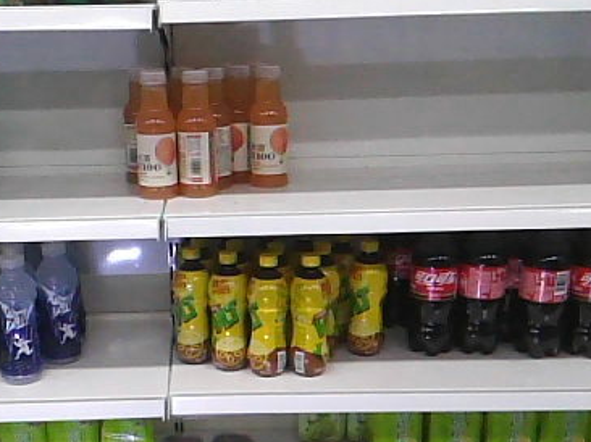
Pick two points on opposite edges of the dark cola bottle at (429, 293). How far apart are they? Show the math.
True size ~ 7.1 cm
Edges: (410, 292), (454, 296)
Apparent size = sqrt((454 - 410)**2 + (296 - 292)**2) = 44 px
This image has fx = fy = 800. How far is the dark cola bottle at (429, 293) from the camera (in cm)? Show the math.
Depth = focal length * true size / apparent size = 800 * 7.1 / 44 = 129.1 cm
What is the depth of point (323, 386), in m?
1.29
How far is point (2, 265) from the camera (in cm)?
129.0
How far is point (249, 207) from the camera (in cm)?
122.1
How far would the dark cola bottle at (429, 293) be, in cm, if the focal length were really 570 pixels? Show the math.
Depth = focal length * true size / apparent size = 570 * 7.1 / 44 = 92.0 cm
